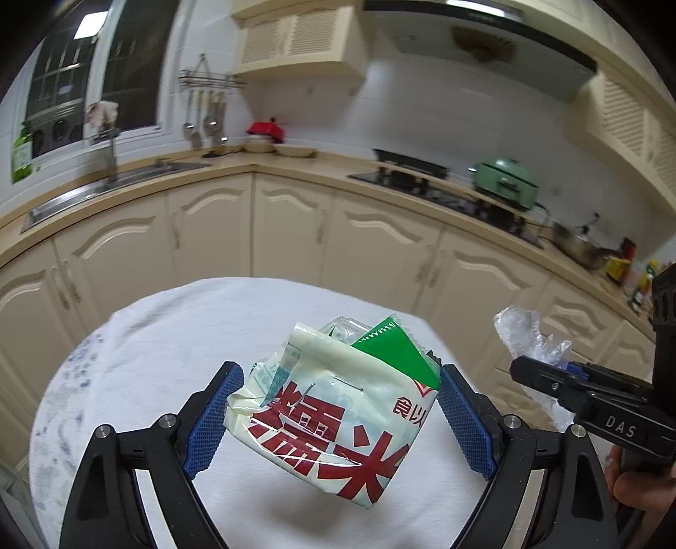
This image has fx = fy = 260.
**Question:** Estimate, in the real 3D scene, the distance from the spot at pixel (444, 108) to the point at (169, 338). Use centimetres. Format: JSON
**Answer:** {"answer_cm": 143.3}

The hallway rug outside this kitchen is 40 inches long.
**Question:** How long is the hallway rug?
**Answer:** The hallway rug is 40 inches long.

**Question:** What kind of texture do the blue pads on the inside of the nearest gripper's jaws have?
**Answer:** They have a fine, grid-like texture.

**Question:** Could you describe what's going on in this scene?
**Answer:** A crumpled bag with red lettering is between the two jaws of a gripper, above a table draped in a white cloth. Behind it is a kitchen with cream cabinets, a sink below a window, and a stove under a range hood. At the right, a hand is visible beside another black gripper that has a piece of clear plastic at its jaws.

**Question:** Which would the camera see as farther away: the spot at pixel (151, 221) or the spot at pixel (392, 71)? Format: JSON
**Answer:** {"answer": "spot at pixel (392, 71)"}

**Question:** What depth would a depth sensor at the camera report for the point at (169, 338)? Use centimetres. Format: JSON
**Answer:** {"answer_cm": 24.1}

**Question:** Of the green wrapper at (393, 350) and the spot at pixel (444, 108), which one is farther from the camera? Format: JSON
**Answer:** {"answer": "spot at pixel (444, 108)"}

